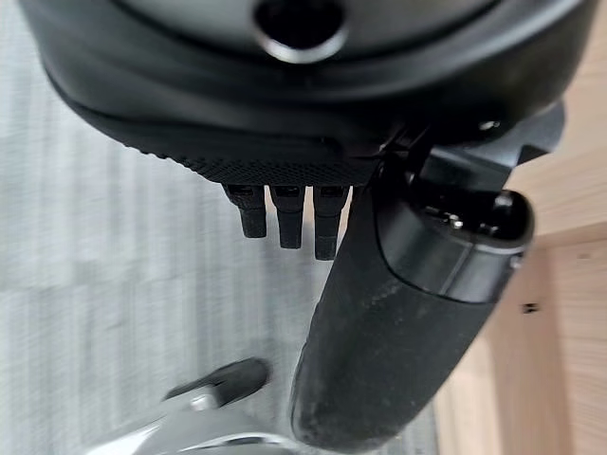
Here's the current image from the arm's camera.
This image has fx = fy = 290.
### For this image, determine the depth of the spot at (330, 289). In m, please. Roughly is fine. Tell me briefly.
0.08 meters.

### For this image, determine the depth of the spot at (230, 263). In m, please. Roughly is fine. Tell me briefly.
0.59 meters.

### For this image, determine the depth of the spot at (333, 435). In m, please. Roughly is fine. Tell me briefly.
0.09 meters.

